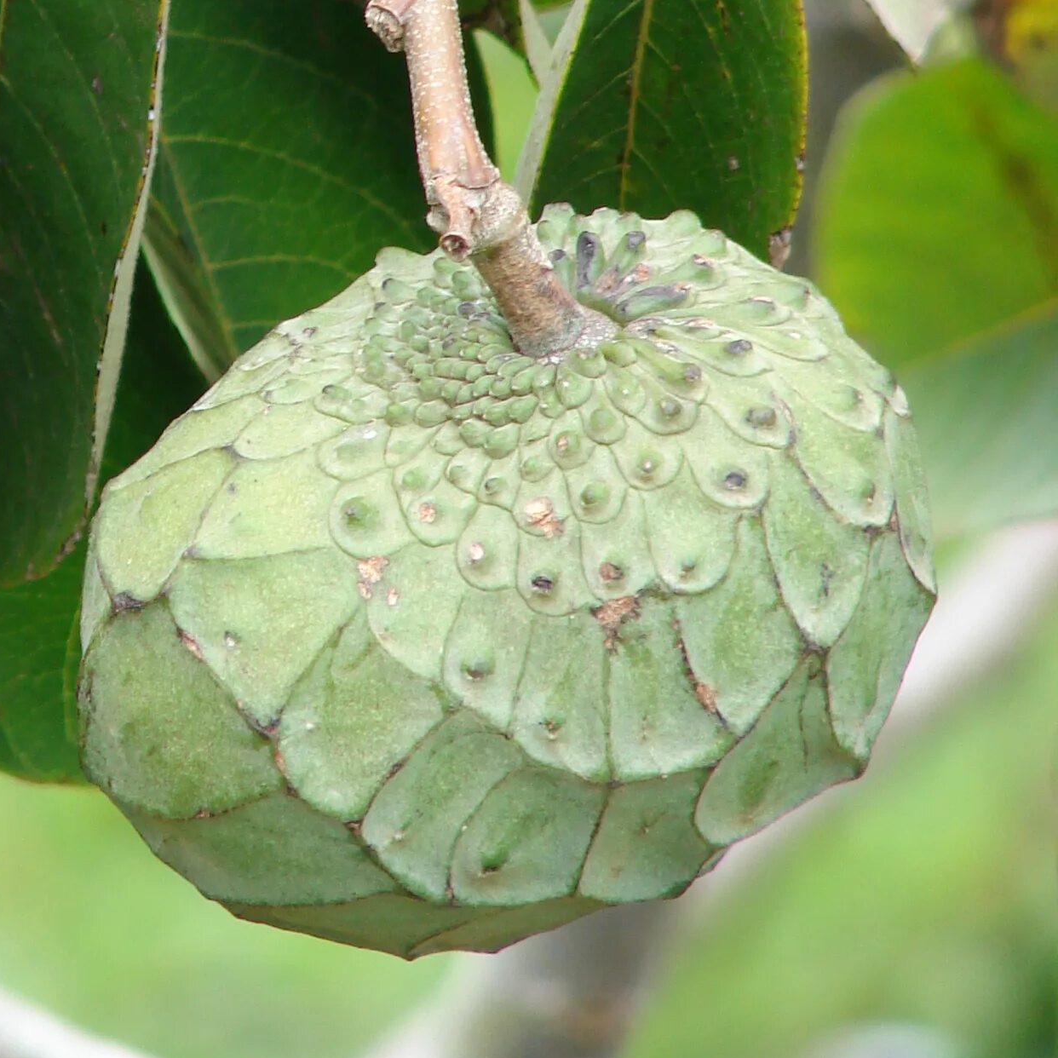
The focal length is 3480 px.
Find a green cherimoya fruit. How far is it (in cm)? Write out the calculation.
Location: (504, 597)
Endpoints: (87, 763), (908, 432)
Apparent size = √((908 − 87)² + (763 − 432)²) = 885 px
Physical size ≈ 9.0 cm
Distance = focal length × physical size ÷ apparent size = 3480 × 9.0 ÷ 885 = 35.4 cm
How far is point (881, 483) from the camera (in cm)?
36.1
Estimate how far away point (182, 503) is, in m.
0.361
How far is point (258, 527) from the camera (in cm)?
35.4
